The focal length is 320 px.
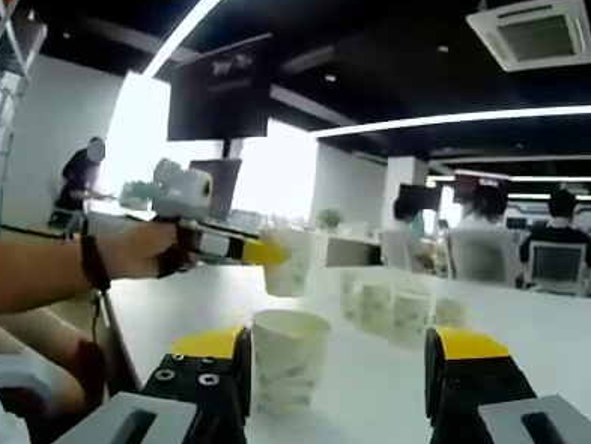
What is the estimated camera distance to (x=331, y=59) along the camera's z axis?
3551mm

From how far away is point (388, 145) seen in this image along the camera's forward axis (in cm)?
590.0

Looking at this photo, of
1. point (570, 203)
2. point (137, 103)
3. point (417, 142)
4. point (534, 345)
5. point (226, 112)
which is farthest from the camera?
point (417, 142)

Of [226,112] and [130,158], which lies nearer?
[226,112]

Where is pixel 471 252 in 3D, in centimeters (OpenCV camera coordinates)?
(89.3, 17.4, 146.0)

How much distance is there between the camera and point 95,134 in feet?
13.34

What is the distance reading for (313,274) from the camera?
104.5 centimetres

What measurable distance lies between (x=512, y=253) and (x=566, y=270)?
2.853 feet

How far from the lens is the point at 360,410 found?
27.9cm

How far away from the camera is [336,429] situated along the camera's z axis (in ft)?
0.80

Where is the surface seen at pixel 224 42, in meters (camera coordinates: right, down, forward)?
(-0.981, -2.274, 3.607)

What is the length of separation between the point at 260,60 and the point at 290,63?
3326 mm

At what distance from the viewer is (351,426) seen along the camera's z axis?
0.25 meters

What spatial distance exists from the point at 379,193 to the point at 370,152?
0.88m

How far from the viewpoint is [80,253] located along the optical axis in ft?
1.09

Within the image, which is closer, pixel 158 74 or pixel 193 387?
pixel 193 387

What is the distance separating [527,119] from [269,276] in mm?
4857
